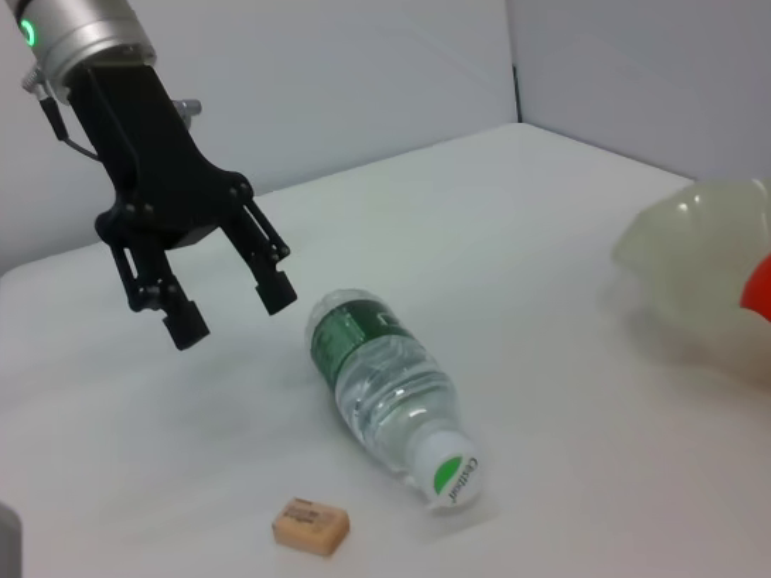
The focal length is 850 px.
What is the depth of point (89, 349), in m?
0.671
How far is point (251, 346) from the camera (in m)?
0.622
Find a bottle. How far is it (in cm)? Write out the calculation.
Location: (395, 396)
Edge pixels: (353, 434), (437, 367)
Size in pixels = sqrt((437 - 353)^2 + (434 - 367)^2) = 107 px
Real size: about 5.8 cm
Distance from the camera = focal length * real size / size in pixels = 850 * 5.8 / 107 = 46.1 cm
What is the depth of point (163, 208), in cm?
41.6
